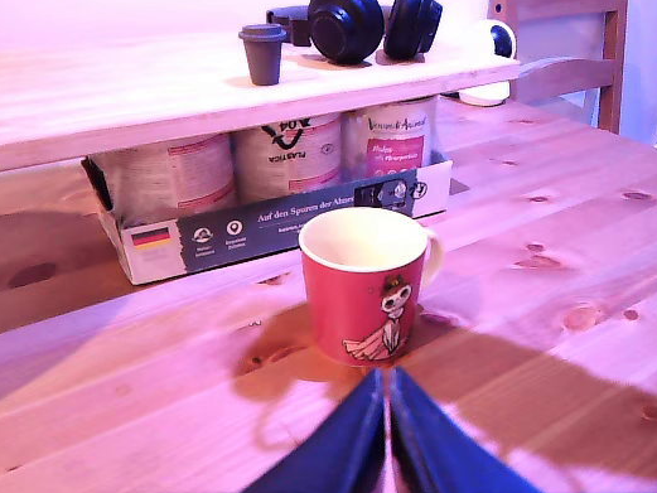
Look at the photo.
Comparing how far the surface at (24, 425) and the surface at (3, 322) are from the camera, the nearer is the surface at (24, 425).
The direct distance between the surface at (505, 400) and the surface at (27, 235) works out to 446 millimeters.
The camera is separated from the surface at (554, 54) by 1047 millimeters.
